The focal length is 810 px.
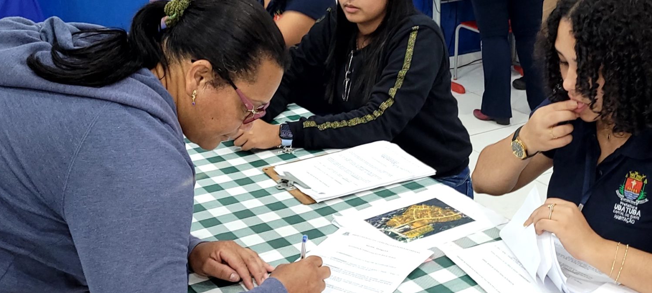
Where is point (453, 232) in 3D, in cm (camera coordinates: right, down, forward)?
(26, 18, 164)

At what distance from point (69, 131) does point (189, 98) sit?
0.24m

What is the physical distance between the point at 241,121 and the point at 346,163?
2.20ft

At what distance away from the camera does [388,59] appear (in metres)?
2.37

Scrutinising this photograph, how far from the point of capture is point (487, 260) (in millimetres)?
1512

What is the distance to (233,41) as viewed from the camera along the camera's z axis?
1274mm

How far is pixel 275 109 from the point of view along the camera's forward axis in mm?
2471

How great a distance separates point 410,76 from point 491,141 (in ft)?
6.50

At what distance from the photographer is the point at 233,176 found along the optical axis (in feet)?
6.51

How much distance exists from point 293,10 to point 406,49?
0.80m

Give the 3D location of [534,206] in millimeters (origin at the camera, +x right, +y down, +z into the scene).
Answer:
(396, 114, 1523)

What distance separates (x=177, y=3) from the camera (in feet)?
4.30

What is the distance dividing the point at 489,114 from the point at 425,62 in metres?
2.29

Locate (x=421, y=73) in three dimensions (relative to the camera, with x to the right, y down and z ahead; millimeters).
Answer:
(274, -208, 2306)

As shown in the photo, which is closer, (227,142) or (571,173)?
(571,173)

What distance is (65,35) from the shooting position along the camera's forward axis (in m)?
1.27

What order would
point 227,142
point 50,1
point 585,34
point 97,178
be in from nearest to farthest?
1. point 97,178
2. point 585,34
3. point 227,142
4. point 50,1

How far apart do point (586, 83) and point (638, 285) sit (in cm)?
39

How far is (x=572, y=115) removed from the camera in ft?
5.31

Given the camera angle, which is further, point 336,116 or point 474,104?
point 474,104

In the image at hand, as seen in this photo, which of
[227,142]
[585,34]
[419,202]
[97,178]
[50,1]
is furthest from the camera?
[50,1]

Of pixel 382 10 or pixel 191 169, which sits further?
pixel 382 10

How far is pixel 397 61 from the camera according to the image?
2.32 meters
